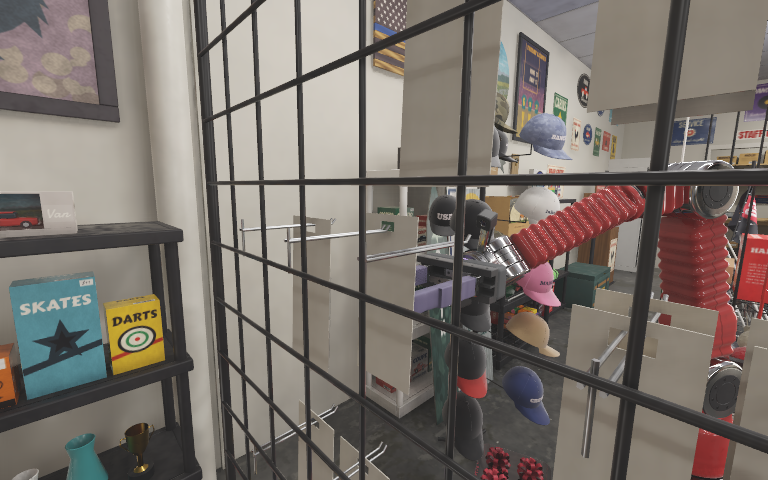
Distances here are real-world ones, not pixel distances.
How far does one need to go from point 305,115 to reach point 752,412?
6.275ft

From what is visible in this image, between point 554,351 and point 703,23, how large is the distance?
1.580 meters

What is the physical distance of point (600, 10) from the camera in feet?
0.576

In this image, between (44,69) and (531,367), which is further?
(531,367)

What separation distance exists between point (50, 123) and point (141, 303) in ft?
2.414

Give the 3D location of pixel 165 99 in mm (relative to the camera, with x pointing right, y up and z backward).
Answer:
(-806, 518, -1246)

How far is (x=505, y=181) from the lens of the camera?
144mm

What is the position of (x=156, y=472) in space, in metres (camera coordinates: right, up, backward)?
(-0.762, -0.779, -1.130)

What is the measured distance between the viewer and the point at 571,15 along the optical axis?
331.1 centimetres

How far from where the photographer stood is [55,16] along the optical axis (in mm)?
1115

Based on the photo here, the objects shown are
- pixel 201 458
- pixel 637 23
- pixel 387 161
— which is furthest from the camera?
pixel 387 161

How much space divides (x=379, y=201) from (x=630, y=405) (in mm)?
2164

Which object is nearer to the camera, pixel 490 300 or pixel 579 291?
pixel 490 300

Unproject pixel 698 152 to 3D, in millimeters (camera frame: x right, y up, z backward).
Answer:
(5326, 1482, -5716)

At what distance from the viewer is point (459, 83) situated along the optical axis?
257 mm

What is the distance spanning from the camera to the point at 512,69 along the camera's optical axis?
326.9cm

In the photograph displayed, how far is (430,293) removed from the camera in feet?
1.271

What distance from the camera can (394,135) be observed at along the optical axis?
7.494ft

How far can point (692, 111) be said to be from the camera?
189 mm

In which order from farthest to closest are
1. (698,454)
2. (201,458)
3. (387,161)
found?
1. (387,161)
2. (201,458)
3. (698,454)

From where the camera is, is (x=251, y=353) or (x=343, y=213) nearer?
(x=251, y=353)

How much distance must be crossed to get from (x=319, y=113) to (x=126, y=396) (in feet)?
5.237

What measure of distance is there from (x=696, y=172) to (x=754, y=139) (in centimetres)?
780.8
